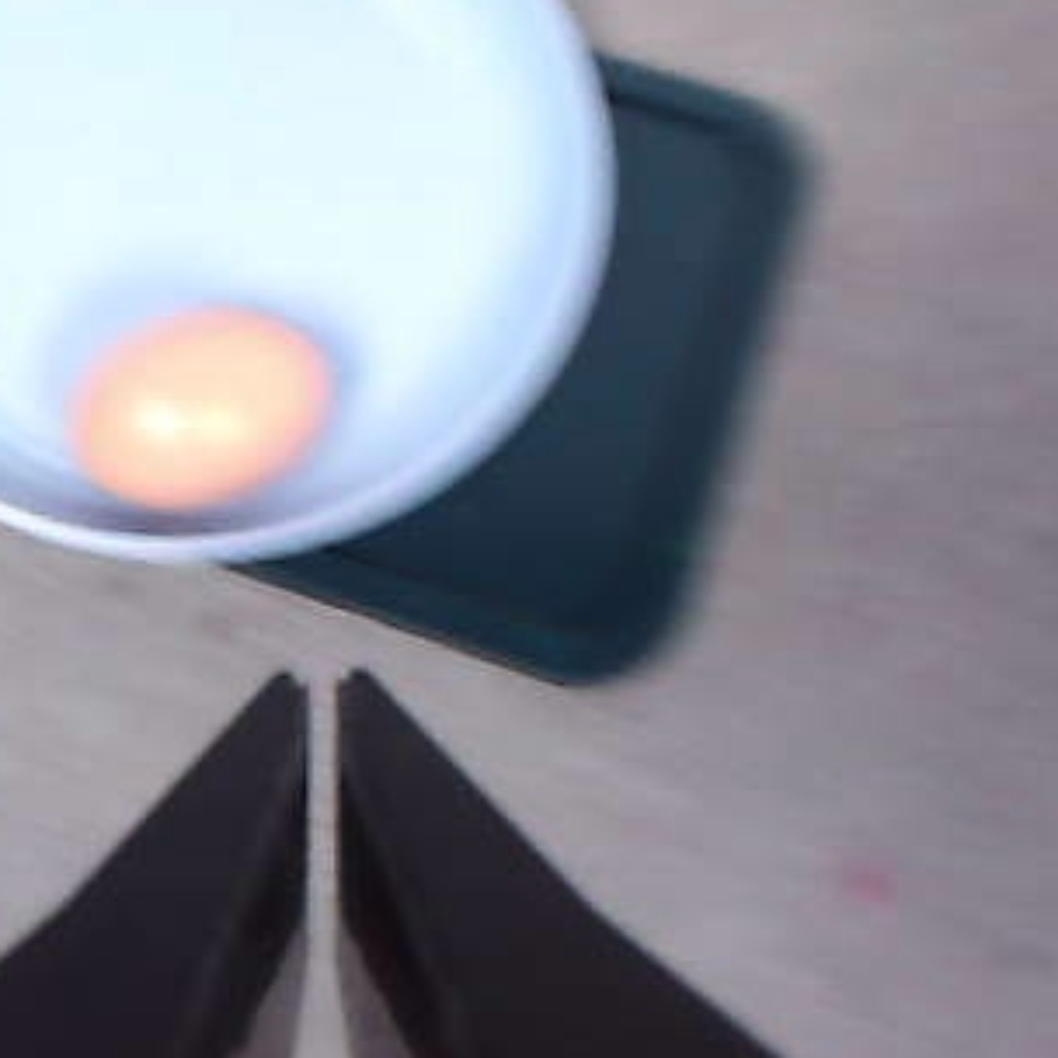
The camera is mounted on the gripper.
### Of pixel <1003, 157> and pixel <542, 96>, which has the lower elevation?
pixel <1003, 157>

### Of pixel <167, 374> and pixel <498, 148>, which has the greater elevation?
pixel <167, 374>

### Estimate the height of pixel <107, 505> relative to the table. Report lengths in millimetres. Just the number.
17

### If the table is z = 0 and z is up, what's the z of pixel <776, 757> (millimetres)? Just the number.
0

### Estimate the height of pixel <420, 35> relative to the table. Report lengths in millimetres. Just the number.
20

